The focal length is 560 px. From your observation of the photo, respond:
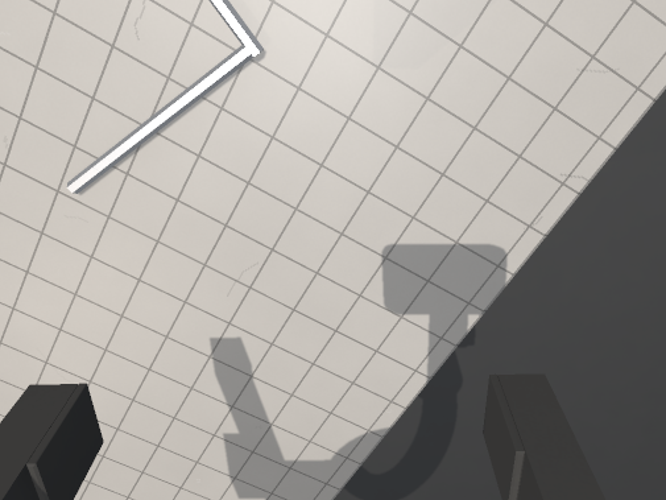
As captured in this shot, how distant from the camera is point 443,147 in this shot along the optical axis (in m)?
0.19

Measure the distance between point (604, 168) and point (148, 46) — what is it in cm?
100.1

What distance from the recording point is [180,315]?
228 millimetres

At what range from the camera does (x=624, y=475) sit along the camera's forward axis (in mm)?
1329

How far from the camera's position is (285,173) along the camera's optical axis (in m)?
0.20

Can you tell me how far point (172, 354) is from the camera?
237mm

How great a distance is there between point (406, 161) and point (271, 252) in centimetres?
6.1

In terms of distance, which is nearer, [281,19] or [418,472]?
[281,19]

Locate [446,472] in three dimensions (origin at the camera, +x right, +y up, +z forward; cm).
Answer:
(27.8, -54.5, 135.8)

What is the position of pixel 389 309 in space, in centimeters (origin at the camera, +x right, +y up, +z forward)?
(2.3, -2.3, 22.1)

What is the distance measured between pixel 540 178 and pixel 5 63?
0.599 ft

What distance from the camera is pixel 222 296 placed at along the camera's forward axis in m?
0.22

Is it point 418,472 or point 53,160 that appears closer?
point 53,160

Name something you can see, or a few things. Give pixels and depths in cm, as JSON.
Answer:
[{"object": "hex key", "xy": [191, 91], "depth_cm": 18.5}]

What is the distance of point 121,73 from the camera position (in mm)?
189

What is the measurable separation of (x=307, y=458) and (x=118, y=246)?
0.13 metres

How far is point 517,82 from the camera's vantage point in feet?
0.59

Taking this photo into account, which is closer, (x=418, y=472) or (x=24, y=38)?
(x=24, y=38)
